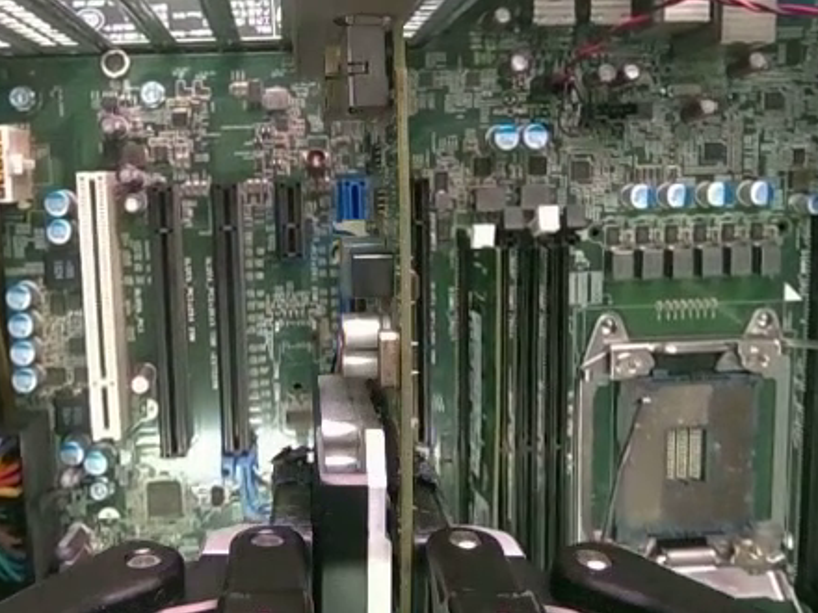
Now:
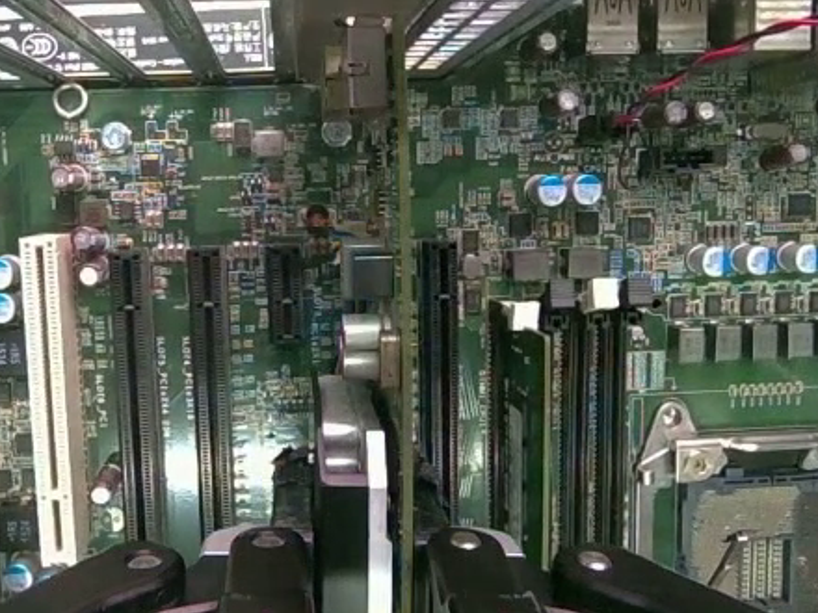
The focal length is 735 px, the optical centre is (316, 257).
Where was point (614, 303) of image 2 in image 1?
[556, 227]
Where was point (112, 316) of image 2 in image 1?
[149, 240]
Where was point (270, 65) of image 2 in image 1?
[278, 35]
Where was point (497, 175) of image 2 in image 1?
[463, 126]
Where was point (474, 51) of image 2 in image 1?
[439, 21]
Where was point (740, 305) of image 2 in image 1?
[665, 234]
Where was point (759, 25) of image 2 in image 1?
[667, 1]
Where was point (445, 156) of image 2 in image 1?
[420, 110]
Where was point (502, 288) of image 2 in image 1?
[468, 219]
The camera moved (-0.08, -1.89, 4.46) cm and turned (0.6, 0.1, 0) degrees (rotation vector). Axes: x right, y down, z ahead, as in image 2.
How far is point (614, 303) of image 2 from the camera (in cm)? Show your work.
In image 1: (556, 227)
Lens distortion: small
Corrected for the turn = (556, 227) rotated by (-0.6, -0.1, 0) degrees = (554, 235)
Shift in y = 235 - 303 = -68 px
Pixels from centre = 235 - 257 = -22 px
Depth = (focal length * move down - pixels from centre * move ahead) / shift = (735 * (-1.89) - (-22) * 4.46) / (-68) = (-1389.15 - (-98.12)) / (-68) = -1291.03 / (-68) = 19.0 cm
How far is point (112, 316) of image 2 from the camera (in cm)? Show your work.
In image 1: (149, 240)
Lens distortion: small
Corrected for the turn = (149, 240) rotated by (-0.6, -0.1, 0) degrees = (148, 248)
Shift in y = 248 - 316 = -68 px
Pixels from centre = 248 - 257 = -9 px
Depth = (focal length * move down - pixels from centre * move ahead) / shift = (735 * (-1.89) - (-9) * 4.46) / (-68) = (-1389.15 - (-40.14)) / (-68) = -1349.01 / (-68) = 19.8 cm
